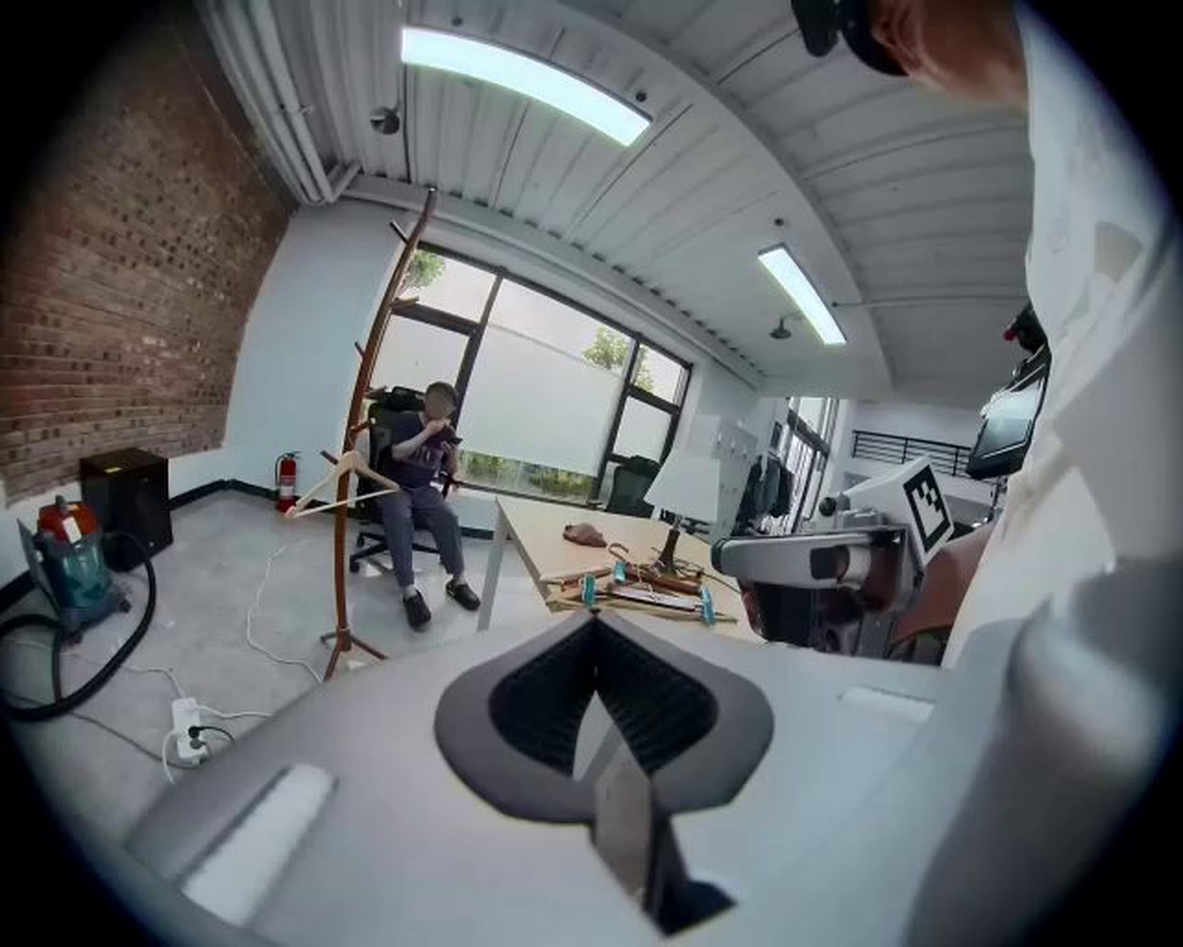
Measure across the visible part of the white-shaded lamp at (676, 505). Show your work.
Physical span ~ 16.0 cm
Endpoints: (650, 490), (700, 520)
Span in pixels = sqrt((700 - 650)**2 + (520 - 490)**2) = 58 px
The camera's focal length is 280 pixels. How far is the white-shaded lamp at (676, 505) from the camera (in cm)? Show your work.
Distance from the camera = focal length * physical span / span in pixels = 280 * 16.0 / 58 = 77.2 cm
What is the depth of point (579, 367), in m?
2.937
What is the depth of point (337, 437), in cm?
180.7
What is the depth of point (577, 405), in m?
3.010
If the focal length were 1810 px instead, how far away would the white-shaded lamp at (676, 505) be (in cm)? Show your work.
Distance from the camera = focal length * physical span / span in pixels = 1810 * 16.0 / 58 = 499.3 cm
